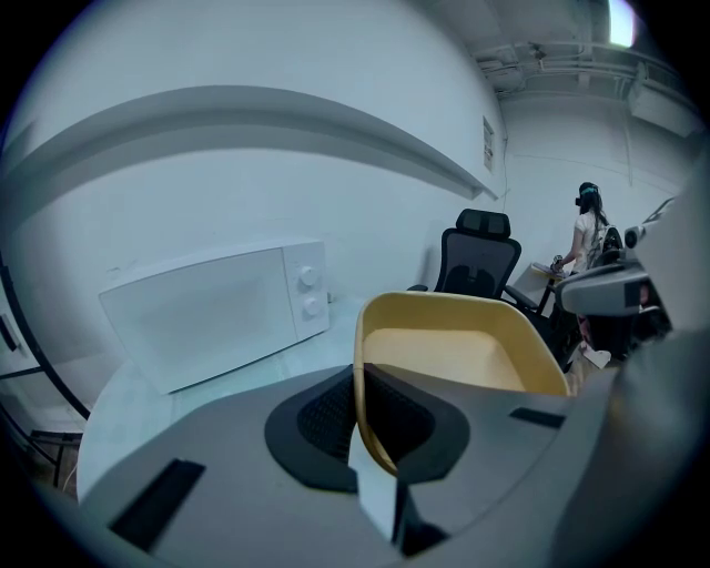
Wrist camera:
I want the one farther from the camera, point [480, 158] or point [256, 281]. point [480, 158]
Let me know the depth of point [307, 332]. 40.9 centimeters
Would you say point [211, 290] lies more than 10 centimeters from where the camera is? yes
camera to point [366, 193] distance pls 79.1 centimeters
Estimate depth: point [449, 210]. 129.9 centimeters
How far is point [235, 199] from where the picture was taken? 48.3 centimeters
